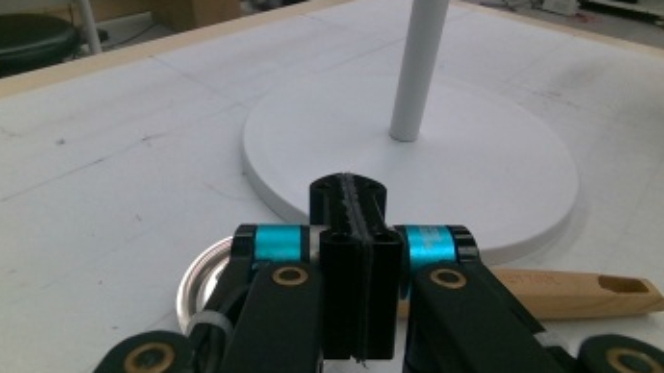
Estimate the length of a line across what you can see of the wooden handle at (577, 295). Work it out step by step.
Physical size ~ 1.8 cm
Endpoints: (576, 318), (579, 274)
Apparent size = sqrt((579 - 576)**2 + (318 - 274)**2) = 44 px
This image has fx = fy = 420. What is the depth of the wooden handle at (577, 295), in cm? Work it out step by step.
Distance from the camera = focal length * physical size / apparent size = 420 * 1.8 / 44 = 17.2 cm
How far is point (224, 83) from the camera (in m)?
0.35
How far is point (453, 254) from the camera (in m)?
0.08
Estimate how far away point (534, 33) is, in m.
0.49
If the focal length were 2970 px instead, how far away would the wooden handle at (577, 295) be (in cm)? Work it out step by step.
Distance from the camera = focal length * physical size / apparent size = 2970 * 1.8 / 44 = 121.5 cm
